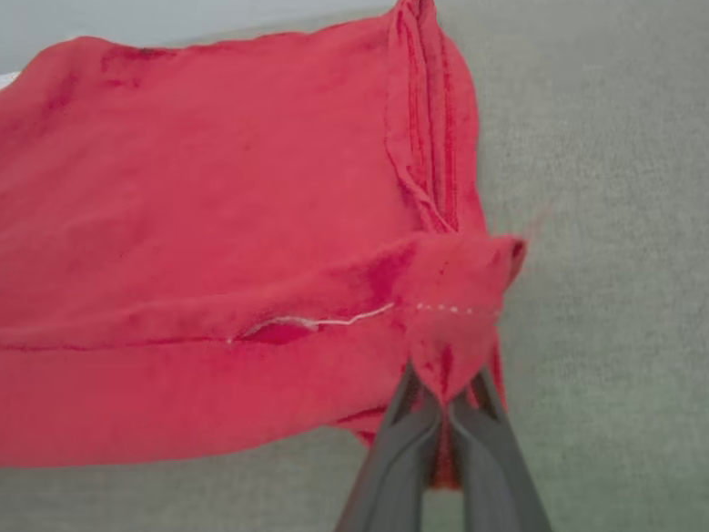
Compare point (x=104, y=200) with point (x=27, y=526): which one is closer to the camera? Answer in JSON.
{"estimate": "point (x=27, y=526)"}
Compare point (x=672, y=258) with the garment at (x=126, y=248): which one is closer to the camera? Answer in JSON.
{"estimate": "point (x=672, y=258)"}
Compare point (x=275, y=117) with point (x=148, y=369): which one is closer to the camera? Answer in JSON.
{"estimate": "point (x=148, y=369)"}
